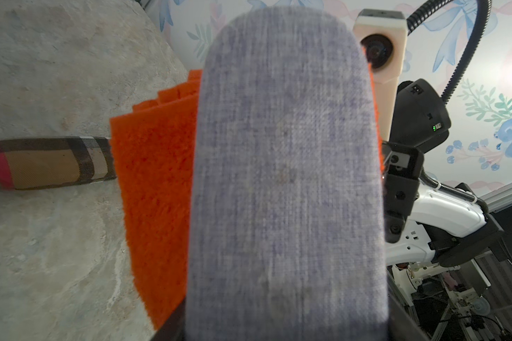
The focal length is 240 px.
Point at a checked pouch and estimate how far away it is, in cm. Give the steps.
Pixel: (45, 163)
Edges: (44, 138), (47, 188)
Size in the image = sqrt((47 - 44)^2 + (188 - 138)^2) = 50 px
True size ≈ 5.9 cm
Distance from the camera = focal length * true size / size in the image = 240 * 5.9 / 50 = 28.3 cm
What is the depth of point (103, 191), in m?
0.340
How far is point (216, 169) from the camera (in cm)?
6.8
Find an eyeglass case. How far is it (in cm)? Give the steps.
Pixel: (285, 174)
Edges: (193, 182), (381, 182)
Size in the image = 381 - 193 = 188 px
True size ≈ 5.7 cm
Distance from the camera = focal length * true size / size in the image = 240 * 5.7 / 188 = 7.3 cm
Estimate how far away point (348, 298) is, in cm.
6.6
